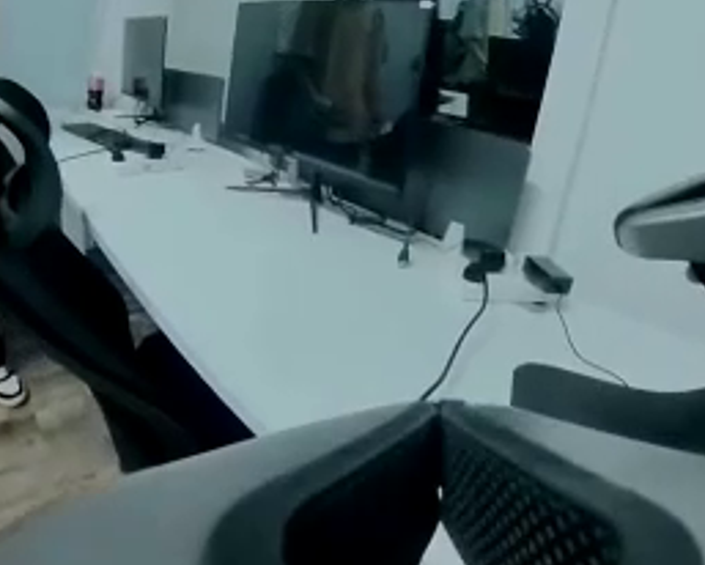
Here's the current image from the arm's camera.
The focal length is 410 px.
- In this image, is the point at <267, 229> over 2 m away from the camera?
- no
- Estimate depth: the point at <429, 119>.
- 0.826 m.
- distance the point at <130, 382> and the point at <448, 20>
- Straight line: 1.202 m.
- Going by depth from the camera, is the point at <130, 382> the nearer one relative to the point at <237, 94>?
- yes
- Report the depth value at the point at <448, 20>.
- The camera is 1.061 m from the point at <448, 20>.
- For this image, determine the depth of the point at <519, 462>.
- Roughly 0.078 m from the viewpoint.
